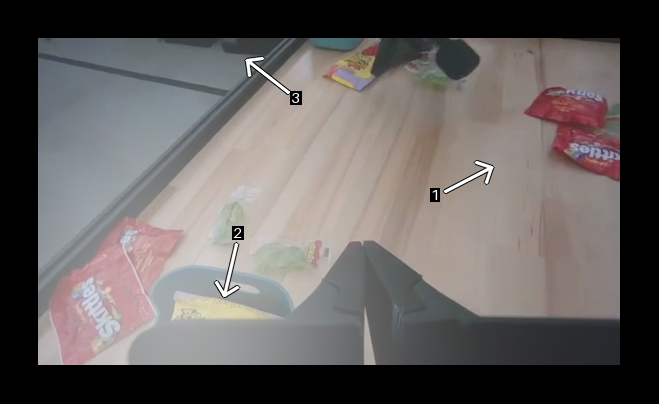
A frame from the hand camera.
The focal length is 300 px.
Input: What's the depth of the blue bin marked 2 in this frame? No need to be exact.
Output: Around 21 cm
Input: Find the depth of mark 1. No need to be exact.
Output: Around 32 cm
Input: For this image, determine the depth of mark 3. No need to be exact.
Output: Around 224 cm
